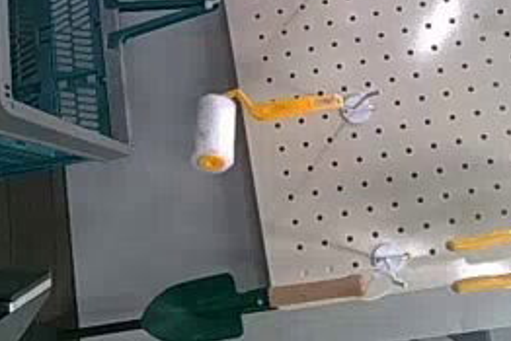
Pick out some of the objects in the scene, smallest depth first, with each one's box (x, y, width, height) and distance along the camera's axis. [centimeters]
white paint roller: [193, 94, 45, 79]; 43.8 cm
metal pegboard hook: [371, 242, 41, 46]; 47.0 cm
metal pegboard hook: [341, 90, 39, 35]; 50.1 cm

